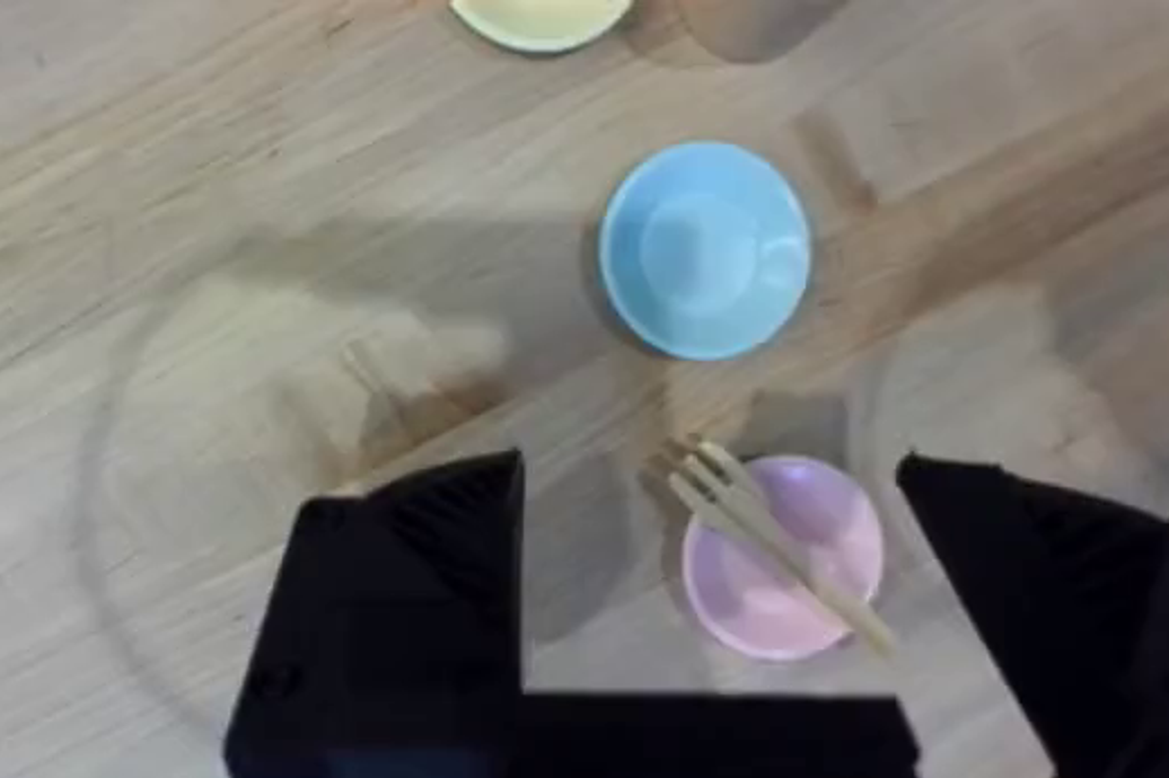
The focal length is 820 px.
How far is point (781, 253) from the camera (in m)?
0.310
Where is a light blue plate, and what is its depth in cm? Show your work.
Location: (702, 233)
Endpoints: (630, 175), (781, 326)
Size in pixels = sqrt((781 - 630)**2 + (326 - 175)**2) = 214 px
Actual size ~ 8.0 cm
Distance from the camera = focal length * actual size / size in pixels = 820 * 8.0 / 214 = 30.7 cm
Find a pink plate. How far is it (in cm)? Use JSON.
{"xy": [757, 616], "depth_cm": 32.1}
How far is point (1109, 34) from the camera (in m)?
0.326
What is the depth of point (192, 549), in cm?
30.4
